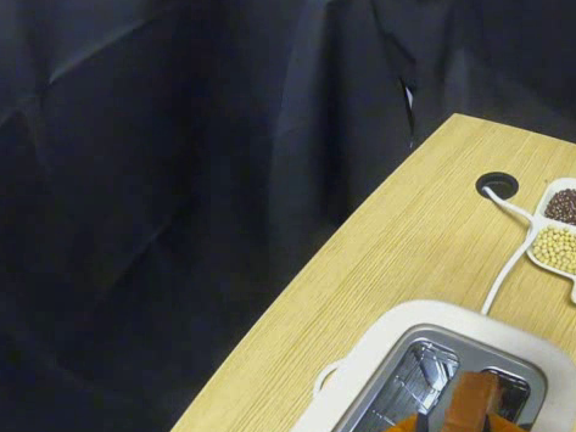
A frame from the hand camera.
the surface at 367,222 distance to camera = 49.9 cm.
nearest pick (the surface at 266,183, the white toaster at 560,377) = The white toaster at 560,377.
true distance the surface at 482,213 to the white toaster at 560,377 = 32.6 cm.
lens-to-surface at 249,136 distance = 78.2 cm.
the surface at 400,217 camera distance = 48.1 cm.
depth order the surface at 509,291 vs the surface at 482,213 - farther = The surface at 482,213.
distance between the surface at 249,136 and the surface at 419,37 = 41.2 cm.
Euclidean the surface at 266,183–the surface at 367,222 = 37.6 cm.
